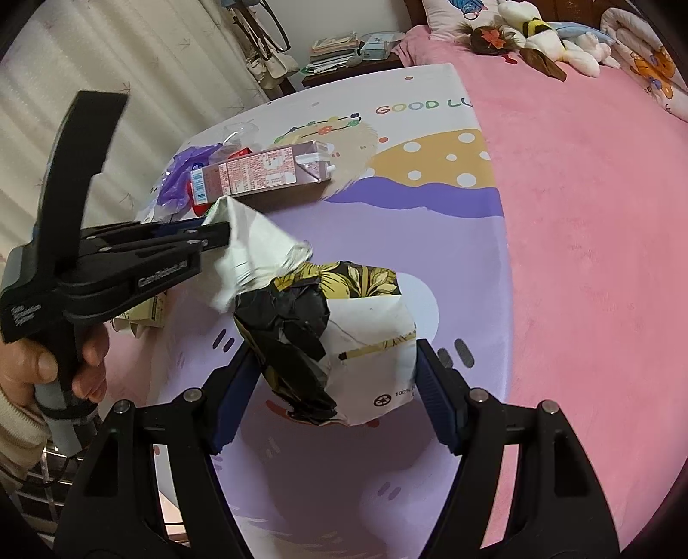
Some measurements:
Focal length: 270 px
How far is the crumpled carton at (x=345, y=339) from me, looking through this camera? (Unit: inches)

3.6

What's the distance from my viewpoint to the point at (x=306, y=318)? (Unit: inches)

3.5

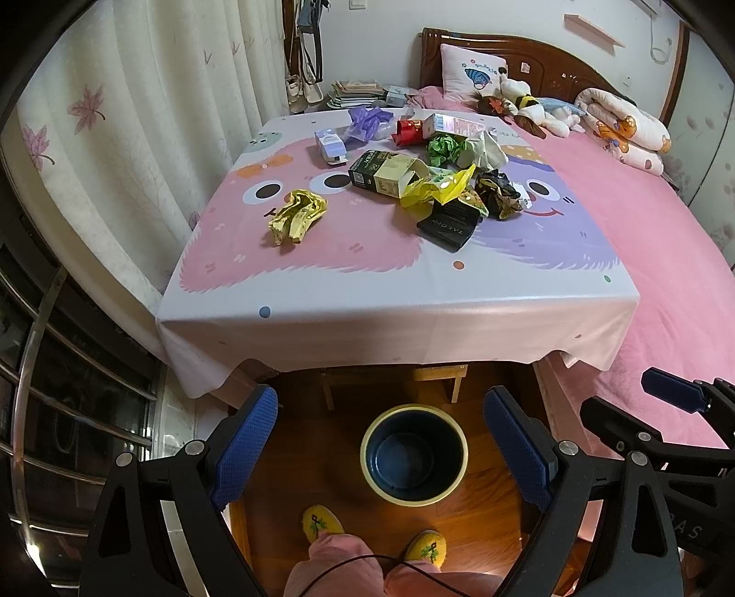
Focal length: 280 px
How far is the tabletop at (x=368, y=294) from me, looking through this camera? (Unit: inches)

10.3

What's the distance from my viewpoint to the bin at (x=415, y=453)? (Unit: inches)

27.7

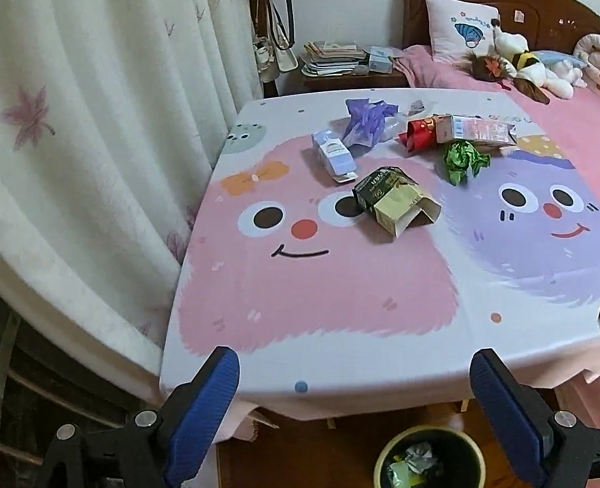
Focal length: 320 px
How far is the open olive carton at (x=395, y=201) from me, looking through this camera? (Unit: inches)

14.3

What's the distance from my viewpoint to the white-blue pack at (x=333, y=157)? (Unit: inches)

17.8

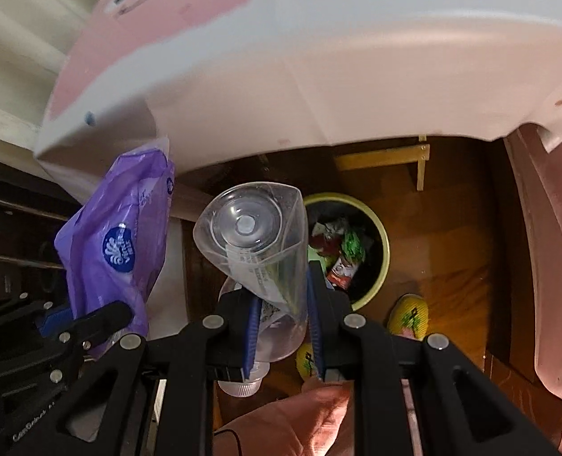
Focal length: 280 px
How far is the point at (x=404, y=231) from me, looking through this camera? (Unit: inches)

26.2

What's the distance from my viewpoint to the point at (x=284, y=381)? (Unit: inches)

29.1

